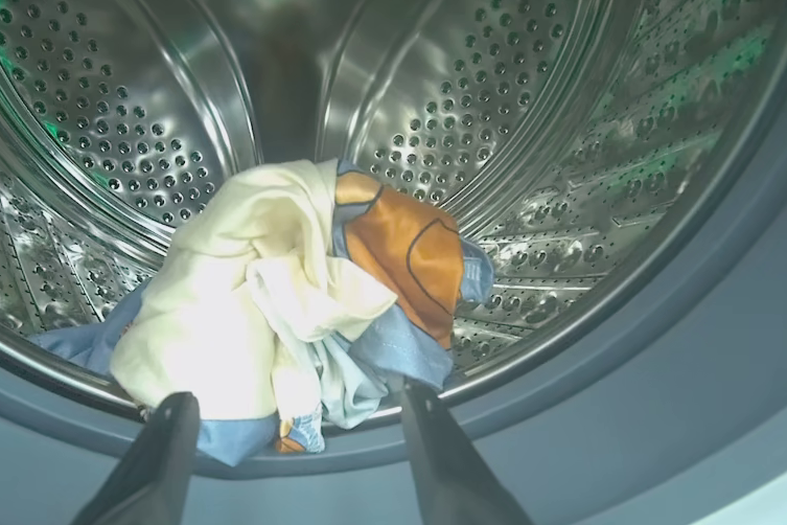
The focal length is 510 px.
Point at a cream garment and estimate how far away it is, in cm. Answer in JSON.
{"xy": [252, 283], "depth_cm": 17.5}
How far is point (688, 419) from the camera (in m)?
0.144
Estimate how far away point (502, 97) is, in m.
0.408
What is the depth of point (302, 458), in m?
0.198
